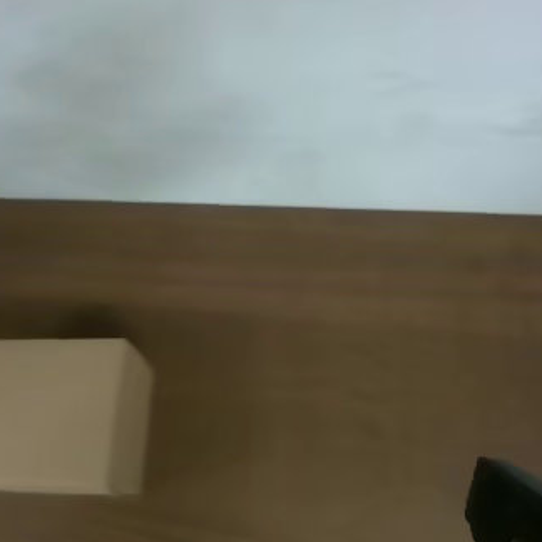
Find the left/right offset of the box @ (35, 420) relative to the tips of the gripper.
left 16.6 cm
Distance the end effector must still advance to draw even with the box @ (35, 420)?
32.7 cm
